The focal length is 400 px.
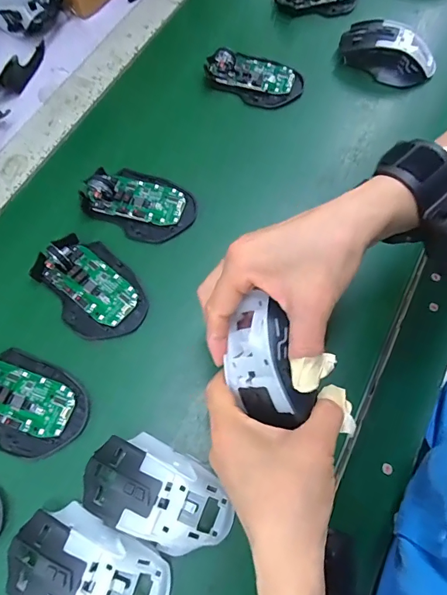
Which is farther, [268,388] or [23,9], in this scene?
[23,9]

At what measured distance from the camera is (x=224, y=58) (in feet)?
1.529

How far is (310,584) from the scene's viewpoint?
0.651 ft

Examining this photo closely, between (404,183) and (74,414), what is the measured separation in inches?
11.93

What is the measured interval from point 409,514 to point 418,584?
5.2 cm

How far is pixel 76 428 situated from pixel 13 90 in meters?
0.397

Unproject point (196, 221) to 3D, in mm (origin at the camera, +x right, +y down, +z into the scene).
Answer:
(-28, -78, 414)

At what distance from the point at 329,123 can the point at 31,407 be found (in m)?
0.426

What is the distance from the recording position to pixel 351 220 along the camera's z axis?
9.13 inches

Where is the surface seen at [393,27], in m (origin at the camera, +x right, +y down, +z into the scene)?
(0.196, -0.312, 0.465)

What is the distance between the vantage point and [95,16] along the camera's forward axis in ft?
1.725

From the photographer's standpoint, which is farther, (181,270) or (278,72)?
(278,72)

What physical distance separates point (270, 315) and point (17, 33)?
507 mm

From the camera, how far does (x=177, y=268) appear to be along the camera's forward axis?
0.393 meters

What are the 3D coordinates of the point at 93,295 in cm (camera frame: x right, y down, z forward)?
(-12.0, -0.2, 37.3)

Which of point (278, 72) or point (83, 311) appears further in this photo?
point (278, 72)

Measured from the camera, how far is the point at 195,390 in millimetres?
352

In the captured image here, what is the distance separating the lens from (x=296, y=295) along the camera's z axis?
23.7cm

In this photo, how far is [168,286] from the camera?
0.386 meters

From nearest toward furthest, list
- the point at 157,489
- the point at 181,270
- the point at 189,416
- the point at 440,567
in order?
1. the point at 440,567
2. the point at 157,489
3. the point at 189,416
4. the point at 181,270

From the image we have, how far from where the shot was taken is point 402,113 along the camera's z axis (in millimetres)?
478

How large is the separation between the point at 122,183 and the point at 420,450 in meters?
0.381

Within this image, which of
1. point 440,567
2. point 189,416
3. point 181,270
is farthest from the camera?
point 181,270
